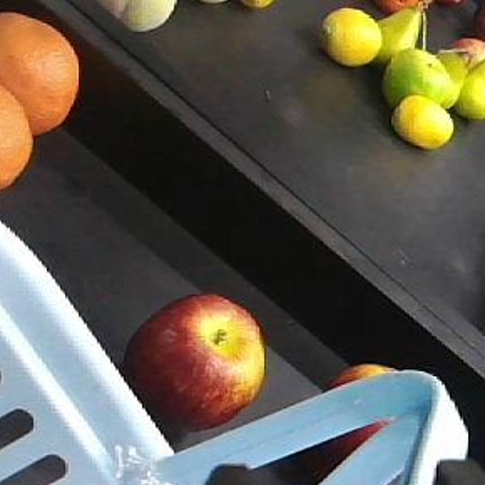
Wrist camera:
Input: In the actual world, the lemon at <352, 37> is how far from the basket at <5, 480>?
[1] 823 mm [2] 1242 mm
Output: [1] 823 mm
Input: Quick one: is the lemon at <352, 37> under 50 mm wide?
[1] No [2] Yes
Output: [1] No
